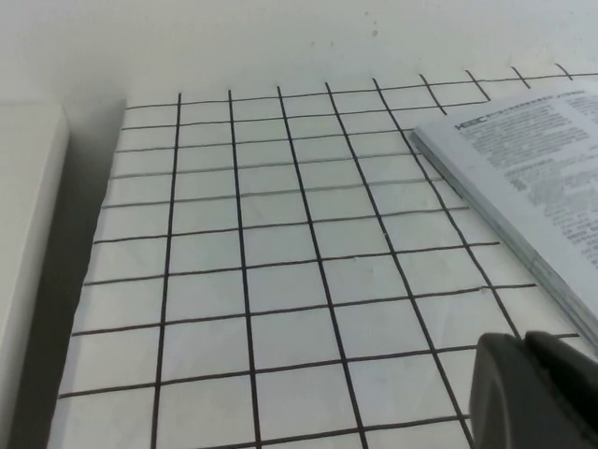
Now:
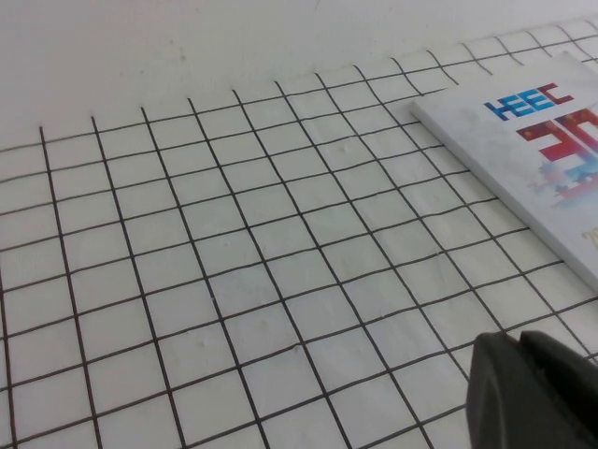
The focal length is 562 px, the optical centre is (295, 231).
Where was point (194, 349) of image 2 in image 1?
[361, 274]
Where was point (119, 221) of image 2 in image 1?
[292, 163]
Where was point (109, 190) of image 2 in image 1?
[286, 139]
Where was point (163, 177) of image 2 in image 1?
[340, 134]
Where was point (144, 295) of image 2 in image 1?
[311, 222]
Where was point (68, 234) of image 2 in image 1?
[243, 167]
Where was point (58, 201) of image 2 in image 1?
[236, 143]
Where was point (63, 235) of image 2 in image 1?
[237, 168]
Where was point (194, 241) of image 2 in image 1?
[368, 186]
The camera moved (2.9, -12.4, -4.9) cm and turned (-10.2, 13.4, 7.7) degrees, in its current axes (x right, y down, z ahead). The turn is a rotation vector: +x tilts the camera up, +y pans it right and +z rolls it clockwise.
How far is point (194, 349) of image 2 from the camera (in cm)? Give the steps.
Match in image 1: (361, 274)
Lens distortion: small
With the camera's turn undone = (361, 274) rotated by (10.2, -13.4, -7.7) degrees = (227, 173)
Shift in y = 173 - 349 = -176 px
Pixels from centre = 173 - 231 = -58 px
Depth = (focal length * move down - pixels from centre * move ahead) / shift = (562 * (-12.4) - (-58) * (-4.9)) / (-176) = (-6968.8 - 284.2) / (-176) = -7253 / (-176) = 41.2 cm
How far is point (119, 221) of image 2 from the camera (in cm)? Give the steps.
Match in image 1: (292, 163)
Lens distortion: small
With the camera's turn undone = (292, 163) rotated by (10.2, -13.4, -7.7) degrees = (138, 64)
Shift in y = 64 - 221 = -157 px
Pixels from centre = 64 - 231 = -167 px
Depth = (focal length * move down - pixels from centre * move ahead) / shift = (562 * (-12.4) - (-167) * (-4.9)) / (-157) = (-6968.8 - 818.3) / (-157) = -7787.1 / (-157) = 49.6 cm
